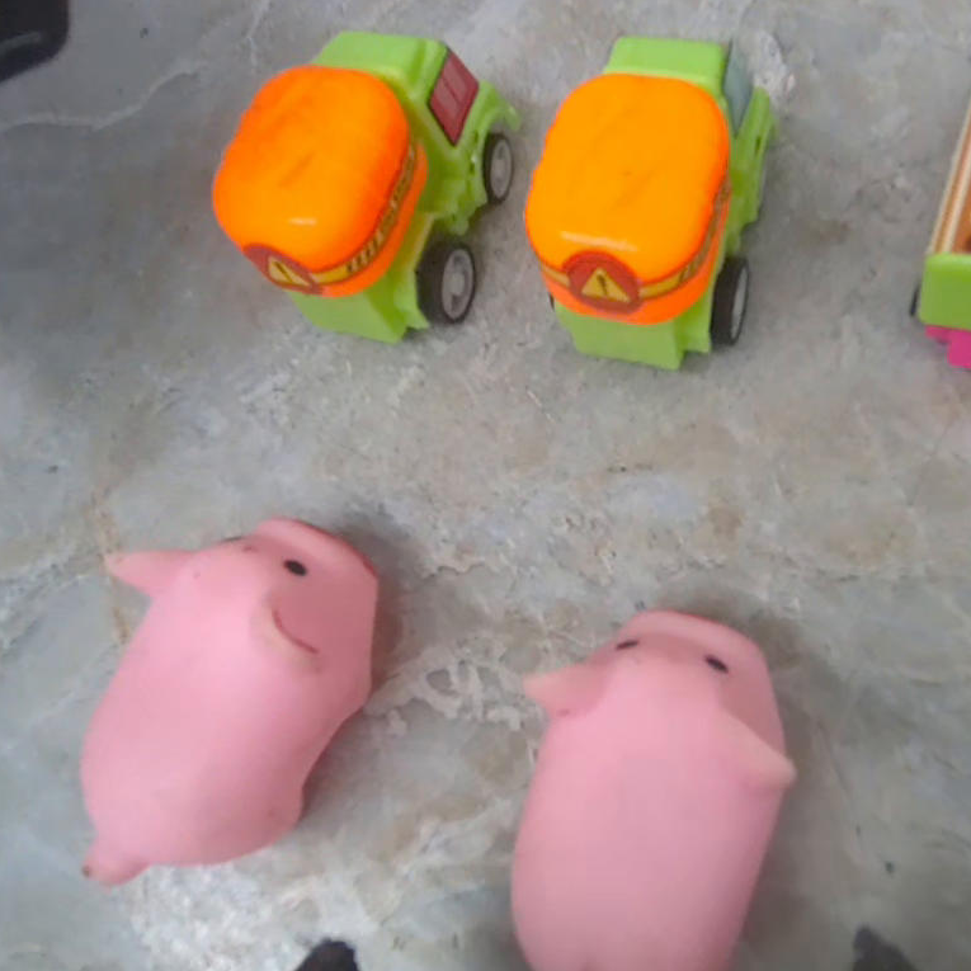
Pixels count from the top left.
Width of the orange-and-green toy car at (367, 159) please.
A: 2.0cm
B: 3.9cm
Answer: B
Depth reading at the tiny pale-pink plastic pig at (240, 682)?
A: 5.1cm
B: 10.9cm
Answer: B
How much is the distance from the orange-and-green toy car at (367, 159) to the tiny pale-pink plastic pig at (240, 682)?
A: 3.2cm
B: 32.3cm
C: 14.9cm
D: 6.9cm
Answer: D
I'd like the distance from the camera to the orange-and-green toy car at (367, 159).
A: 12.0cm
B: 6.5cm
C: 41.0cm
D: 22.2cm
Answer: A
